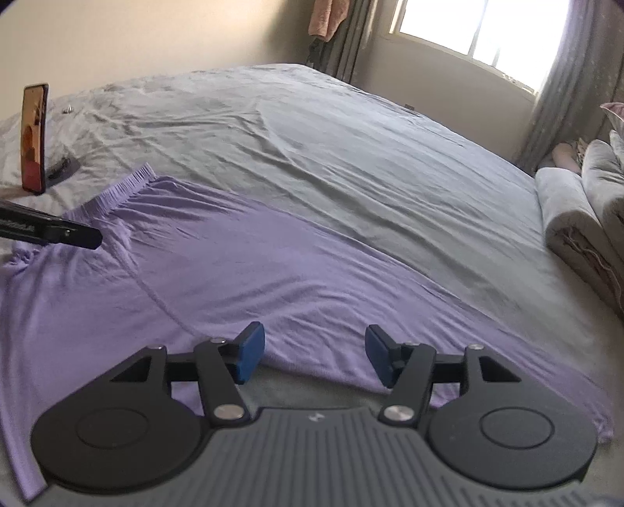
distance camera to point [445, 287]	29.3 cm
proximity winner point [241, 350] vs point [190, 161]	point [241, 350]
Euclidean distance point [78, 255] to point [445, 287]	37.5 cm
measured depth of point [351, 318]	23.4 cm
